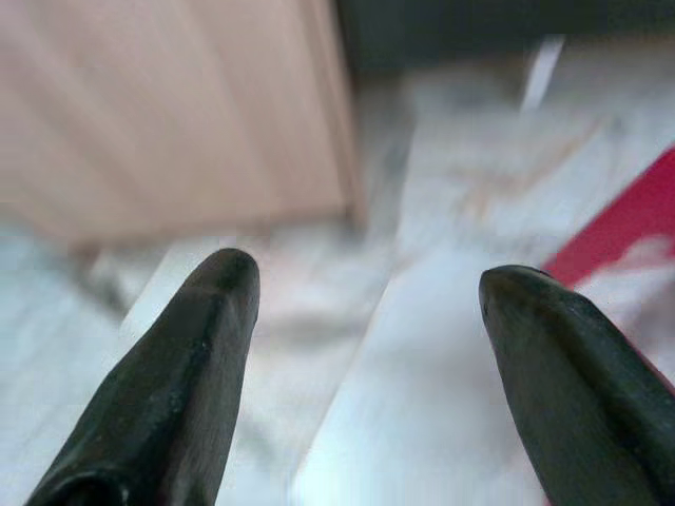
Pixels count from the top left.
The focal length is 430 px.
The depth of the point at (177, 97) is 49.1 centimetres.
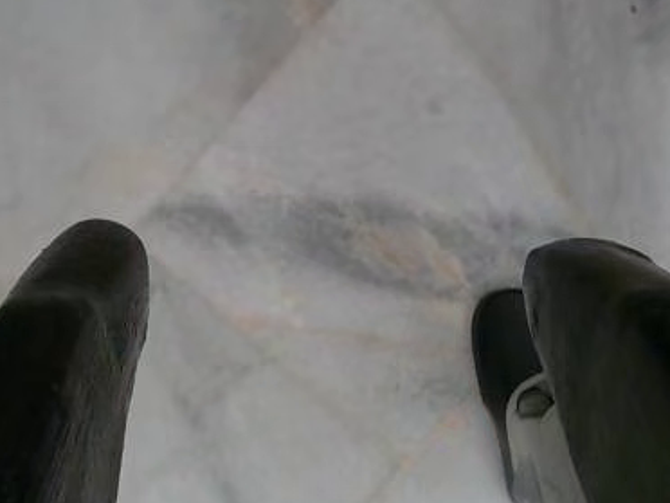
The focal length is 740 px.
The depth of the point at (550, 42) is 63.9 centimetres.
